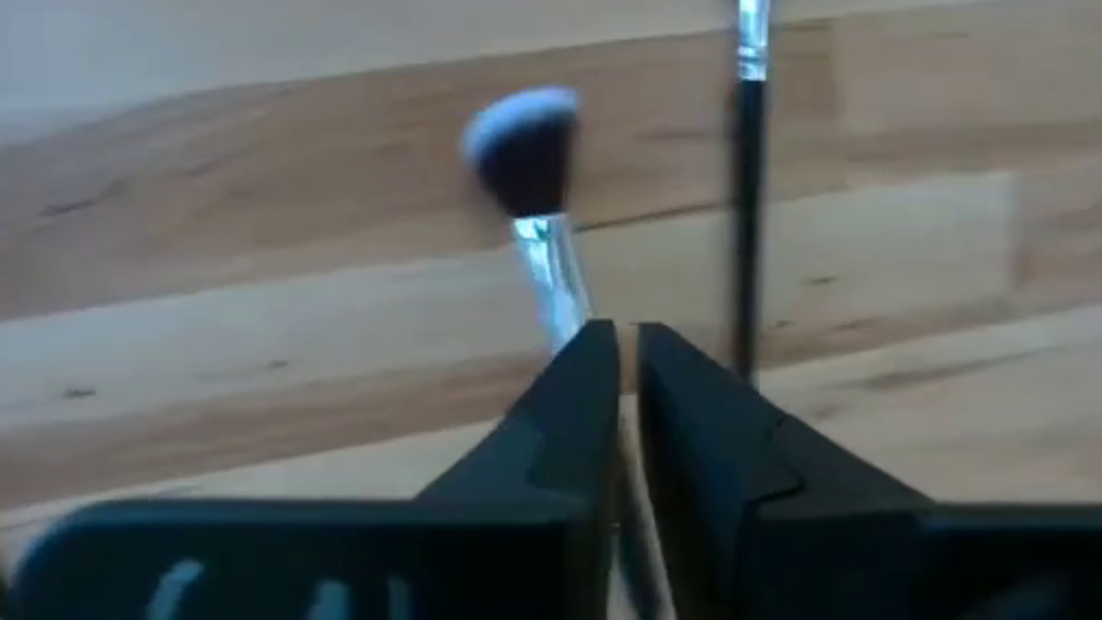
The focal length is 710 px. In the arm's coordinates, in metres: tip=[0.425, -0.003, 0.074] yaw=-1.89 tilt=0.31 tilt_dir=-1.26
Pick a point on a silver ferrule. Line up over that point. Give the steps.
Silver ferrule: pixel (566, 293)
Spot straight below the gripper: (548, 273)
Gap right in the image ≈ 0.005 m
Gap up in the image ≈ -0.005 m
Image right, in the arm's axes = (cos(yaw), sin(yaw)) = (cos(-1.89), sin(-1.89)) = (-0.314, -0.949)
Image up, in the arm's axes = (-sin(yaw), cos(yaw)) = (0.949, -0.314)
Move = gap right × image right + gap up × image up = 0.005 × (-0.314, -0.949) + (-0.005) × (0.949, -0.314) = (-0.006, -0.003) m
Goal = tip + move = (0.425, -0.003) + (-0.006, -0.003) = (0.419, -0.006) m
Distance to move = √((-0.006)² + (-0.003)²) = 0.007 m
Lined up before moving (within 0.02 m)? 0.007 < 0.02, so yes
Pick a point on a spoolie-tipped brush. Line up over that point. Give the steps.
Spoolie-tipped brush: pixel (747, 97)
Spot straight below the gripper: (548, 273)
Gap right in the image ≈ 0.048 m
Gap up in the image ≈ 0.041 m
Image right, in the arm's axes = (cos(yaw), sin(yaw)) = (cos(-1.89), sin(-1.89)) = (-0.314, -0.949)
Image up, in the arm's axes = (-sin(yaw), cos(yaw)) = (0.949, -0.314)
Move = gap right × image right + gap up × image up = 0.048 × (-0.314, -0.949) + 0.041 × (0.949, -0.314) = (0.024, -0.058) m
Goal = tip + move = (0.425, -0.003) + (0.024, -0.058) = (0.449, -0.061) m
Distance to move = √(0.024² + (-0.058)²) = 0.063 m
Lined up before moving (within 0.02 m)? 0.063 ≥ 0.02, so no
